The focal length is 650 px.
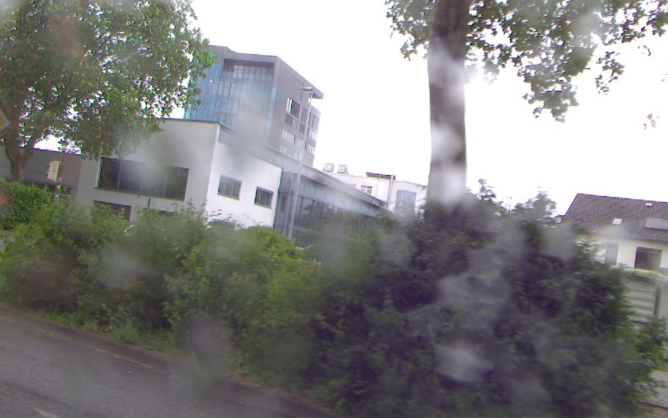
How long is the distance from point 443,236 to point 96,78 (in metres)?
33.6

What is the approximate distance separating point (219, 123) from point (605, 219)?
3260 cm

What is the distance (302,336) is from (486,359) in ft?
6.62

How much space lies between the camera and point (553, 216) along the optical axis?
23.0 ft

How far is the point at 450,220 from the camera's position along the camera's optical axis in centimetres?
737

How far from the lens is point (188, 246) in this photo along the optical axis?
349 inches

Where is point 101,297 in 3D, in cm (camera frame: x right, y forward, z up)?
(-328, 966, -123)

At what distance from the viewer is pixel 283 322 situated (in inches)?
274

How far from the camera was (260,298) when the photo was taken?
7.59 meters

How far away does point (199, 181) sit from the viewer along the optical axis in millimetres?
50683

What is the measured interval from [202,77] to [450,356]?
39.5m

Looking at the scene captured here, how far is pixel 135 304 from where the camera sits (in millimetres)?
8529

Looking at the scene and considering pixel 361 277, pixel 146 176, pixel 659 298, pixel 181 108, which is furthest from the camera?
pixel 146 176

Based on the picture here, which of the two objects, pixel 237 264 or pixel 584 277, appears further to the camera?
pixel 237 264

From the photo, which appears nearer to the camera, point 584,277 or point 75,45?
point 584,277

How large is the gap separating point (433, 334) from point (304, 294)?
63.0 inches

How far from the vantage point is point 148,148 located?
4363cm

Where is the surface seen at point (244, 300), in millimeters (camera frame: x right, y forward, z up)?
(-1080, 8110, -1088)

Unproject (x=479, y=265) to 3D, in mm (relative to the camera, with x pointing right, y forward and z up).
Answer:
(1497, 6519, -561)

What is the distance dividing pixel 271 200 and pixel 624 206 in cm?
3195

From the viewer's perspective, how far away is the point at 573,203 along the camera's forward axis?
188 feet

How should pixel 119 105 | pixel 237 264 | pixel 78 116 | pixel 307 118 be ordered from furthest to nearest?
pixel 78 116, pixel 119 105, pixel 307 118, pixel 237 264

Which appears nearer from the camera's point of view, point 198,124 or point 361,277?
point 361,277
